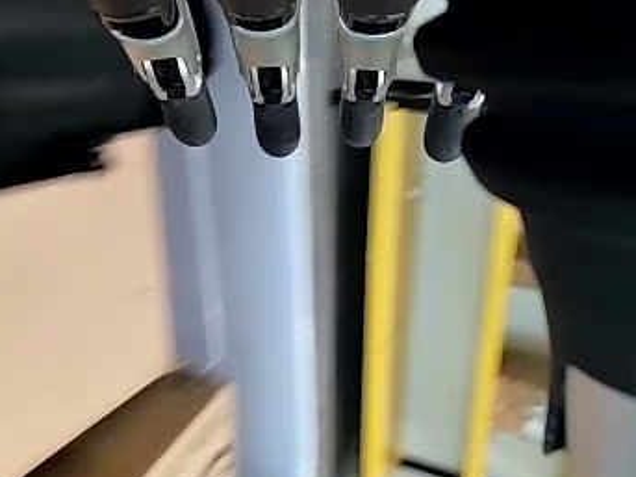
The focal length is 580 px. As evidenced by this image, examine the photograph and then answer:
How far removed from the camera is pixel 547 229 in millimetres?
64

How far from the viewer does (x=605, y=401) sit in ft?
0.230

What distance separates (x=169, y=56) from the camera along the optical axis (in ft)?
0.458

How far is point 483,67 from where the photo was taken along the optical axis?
0.205 ft

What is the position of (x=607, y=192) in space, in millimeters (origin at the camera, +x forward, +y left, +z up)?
(57, -28, 4)

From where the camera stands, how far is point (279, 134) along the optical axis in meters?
0.180

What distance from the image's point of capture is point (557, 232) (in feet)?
0.209

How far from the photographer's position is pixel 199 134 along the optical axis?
6.95 inches

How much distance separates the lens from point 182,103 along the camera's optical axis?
0.160 meters

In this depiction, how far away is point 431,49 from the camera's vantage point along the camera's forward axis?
0.225 feet

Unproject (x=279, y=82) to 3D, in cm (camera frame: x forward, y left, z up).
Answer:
(16.0, 1.1, 4.2)
